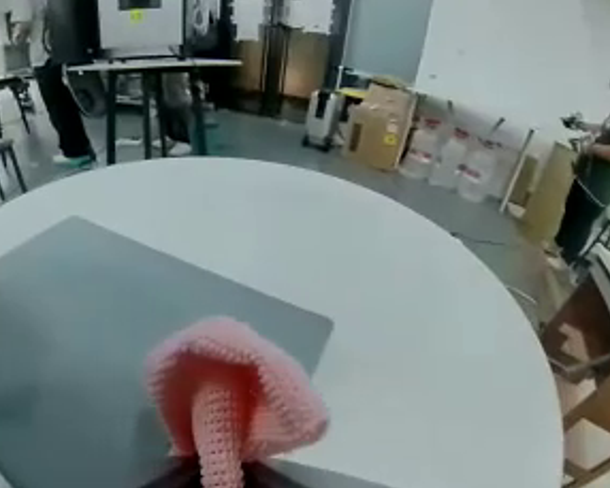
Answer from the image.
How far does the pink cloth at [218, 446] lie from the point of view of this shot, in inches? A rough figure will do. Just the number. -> 3
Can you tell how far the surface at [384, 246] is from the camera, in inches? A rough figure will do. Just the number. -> 12
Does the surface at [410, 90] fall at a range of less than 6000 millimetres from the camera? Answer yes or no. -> yes
